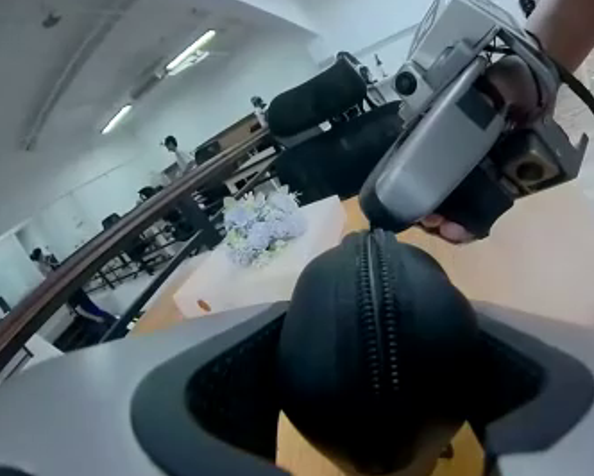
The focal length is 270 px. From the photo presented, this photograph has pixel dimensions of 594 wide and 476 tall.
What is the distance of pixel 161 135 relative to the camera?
5185 mm

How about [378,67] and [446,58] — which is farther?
[378,67]

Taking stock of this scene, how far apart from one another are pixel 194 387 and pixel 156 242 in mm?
4299

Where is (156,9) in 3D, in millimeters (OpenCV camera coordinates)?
(-2020, -2745, 2670)

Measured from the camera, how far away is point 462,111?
9.7 cm

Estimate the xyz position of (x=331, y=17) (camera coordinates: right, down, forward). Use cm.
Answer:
(39.6, -353.5, 343.9)

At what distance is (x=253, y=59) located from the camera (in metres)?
4.060

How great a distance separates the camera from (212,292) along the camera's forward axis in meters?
0.501

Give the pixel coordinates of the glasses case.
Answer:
[378, 360]

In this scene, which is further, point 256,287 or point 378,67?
point 378,67

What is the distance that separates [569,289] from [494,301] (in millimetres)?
78

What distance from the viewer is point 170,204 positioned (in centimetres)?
106.2

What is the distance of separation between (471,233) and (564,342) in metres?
0.117

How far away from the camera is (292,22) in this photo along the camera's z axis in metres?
2.779

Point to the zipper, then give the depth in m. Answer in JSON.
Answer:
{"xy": [373, 324], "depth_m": 0.071}

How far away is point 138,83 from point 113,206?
228.3 cm

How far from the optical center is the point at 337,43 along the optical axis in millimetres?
3662

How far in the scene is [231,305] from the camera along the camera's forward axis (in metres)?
0.496

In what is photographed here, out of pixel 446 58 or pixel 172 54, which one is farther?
pixel 172 54
